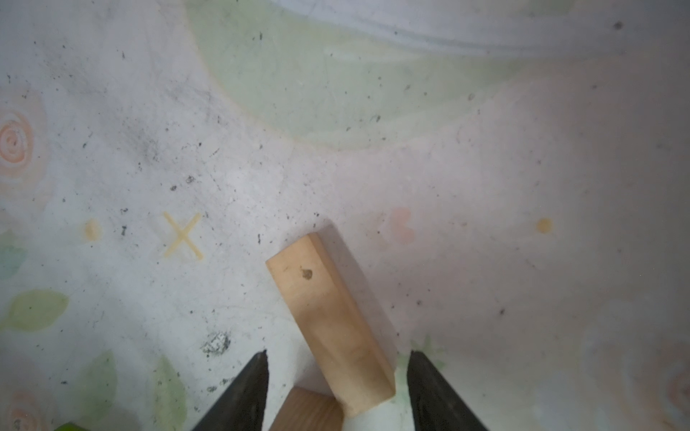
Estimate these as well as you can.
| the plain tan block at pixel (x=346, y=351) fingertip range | 1.2 centimetres |
